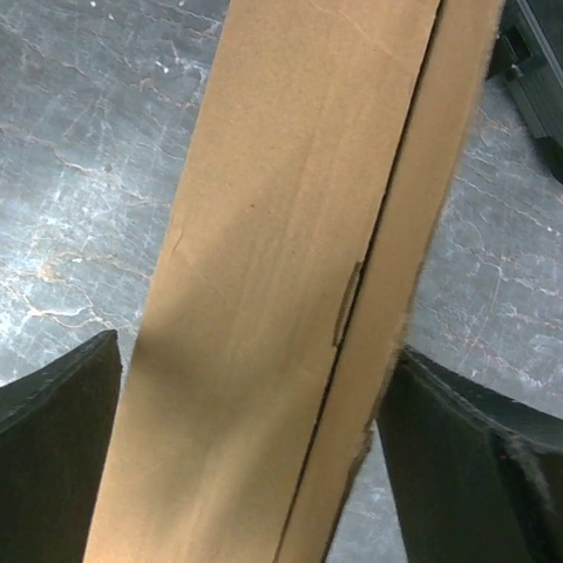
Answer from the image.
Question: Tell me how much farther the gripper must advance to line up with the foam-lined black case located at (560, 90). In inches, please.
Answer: Approximately 7.2 inches

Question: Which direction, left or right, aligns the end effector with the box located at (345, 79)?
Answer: Right

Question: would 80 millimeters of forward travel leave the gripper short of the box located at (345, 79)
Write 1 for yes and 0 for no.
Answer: 0

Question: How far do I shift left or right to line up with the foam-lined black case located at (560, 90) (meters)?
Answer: 0.177 meters to the right

